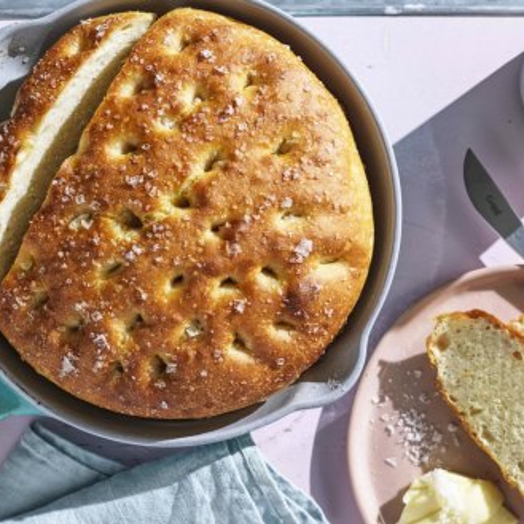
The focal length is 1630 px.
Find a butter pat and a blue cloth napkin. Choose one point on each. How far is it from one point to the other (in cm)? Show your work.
Butter pat: at (453, 500), depth ≈ 82.9 cm
Blue cloth napkin: at (140, 488), depth ≈ 85.2 cm
Offset in the image plane ≈ 16.1 cm
Depth offset = 85.2 - 82.9 = 2.3 cm
Distance = √(offset in the image plane² + depth offset²) = √(16.1² + 2.3²) = 16.3 cm
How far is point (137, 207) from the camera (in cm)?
72.5
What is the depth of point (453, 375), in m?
0.842
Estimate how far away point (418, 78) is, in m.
0.858
